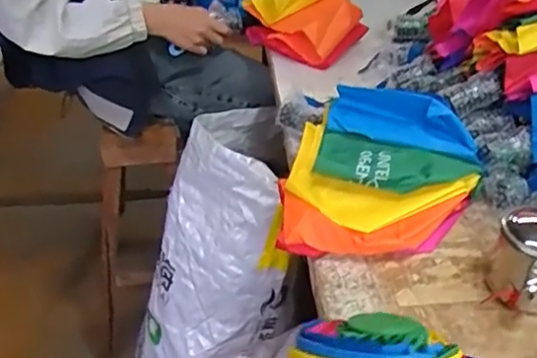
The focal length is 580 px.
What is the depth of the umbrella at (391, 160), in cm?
70.6
